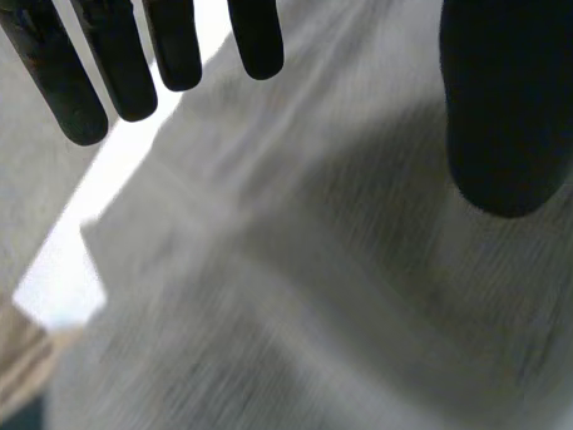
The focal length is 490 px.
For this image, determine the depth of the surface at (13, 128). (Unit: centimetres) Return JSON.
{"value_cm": 56.8}
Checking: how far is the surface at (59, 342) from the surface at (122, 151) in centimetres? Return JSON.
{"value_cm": 33.1}
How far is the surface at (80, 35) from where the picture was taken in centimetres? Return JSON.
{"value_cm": 59.6}
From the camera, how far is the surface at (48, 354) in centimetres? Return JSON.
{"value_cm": 26.3}
